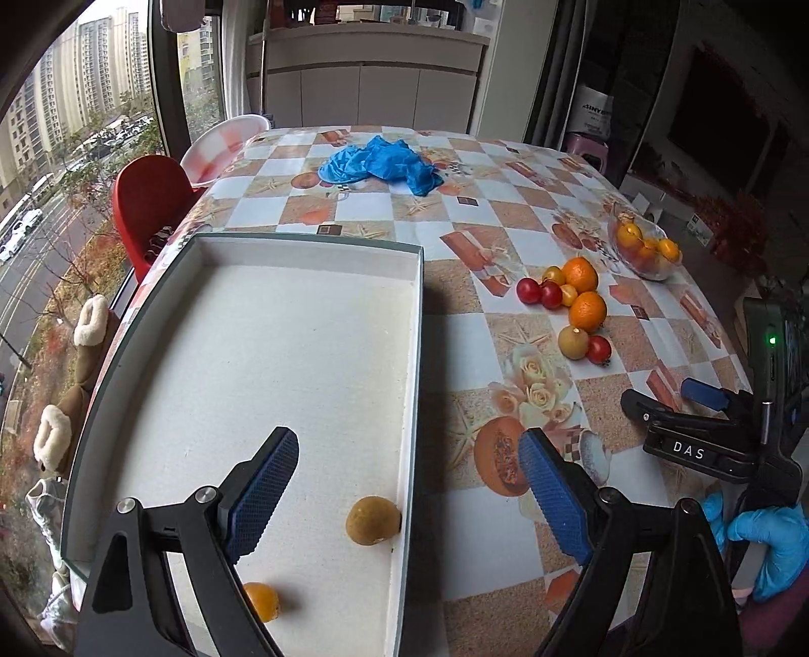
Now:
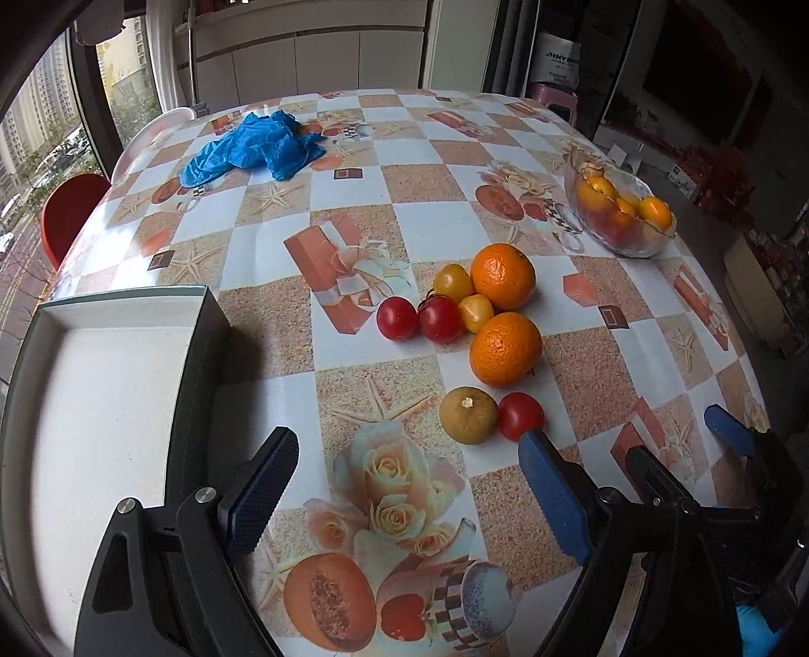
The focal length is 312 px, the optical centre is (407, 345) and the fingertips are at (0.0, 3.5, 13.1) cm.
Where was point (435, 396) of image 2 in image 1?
[551, 335]
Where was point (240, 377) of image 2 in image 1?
[433, 311]
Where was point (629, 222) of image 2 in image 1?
[650, 254]
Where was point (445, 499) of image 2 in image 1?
[564, 390]
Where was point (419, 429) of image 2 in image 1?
[545, 350]
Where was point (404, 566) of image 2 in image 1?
[547, 427]
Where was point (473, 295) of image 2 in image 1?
[566, 284]
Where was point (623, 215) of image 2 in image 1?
[646, 249]
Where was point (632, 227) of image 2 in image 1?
[652, 258]
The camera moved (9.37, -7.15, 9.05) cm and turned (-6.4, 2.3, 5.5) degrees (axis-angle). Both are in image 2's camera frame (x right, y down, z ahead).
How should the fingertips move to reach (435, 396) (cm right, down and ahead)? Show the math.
Same point in image 1: (551, 335)
Lens distortion: small
With the camera's turn undone = (551, 335) rotated by (6.4, -2.3, -5.5) degrees = (534, 287)
Parallax in y = 287 - 396 = -109 px
Pixels from centre = 287 - 345 = -58 px
Depth = (focal length · move down - pixels from centre · move ahead) / parallax = (312 · (-7.15) - (-58) · 9.05) / (-109) = (-2230.8 - (-524.9)) / (-109) = -1705.9 / (-109) = 15.7 cm
Right of the camera = (x - centre x) · depth / focal length = (435 - 407) · 15.7 / 312 = 1.4 cm
Down from the camera = (y - centre y) · depth / focal length = (396 - 345) · 15.7 / 312 = 2.6 cm
From the fingertips = (right, down, depth) - fingertips = (1.4, 2.6, 15.7) - (0.0, 3.5, 13.1) = (1.4, -0.9, 2.6) cm
Between the fingers? no
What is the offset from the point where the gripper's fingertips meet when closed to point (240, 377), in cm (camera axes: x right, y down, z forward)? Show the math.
Same point in image 1: (433, 311)
Lens distortion: too large to triangulate
Depth ≈ 14.7 cm
Right of the camera ≈ -8.8 cm
Down from the camera ≈ 1.7 cm
From the fingertips = (right, down, depth) - fingertips = (-8.8, 1.7, 14.7) - (0.0, 3.5, 13.1) = (-8.8, -1.8, 1.6) cm
Between the fingers? no
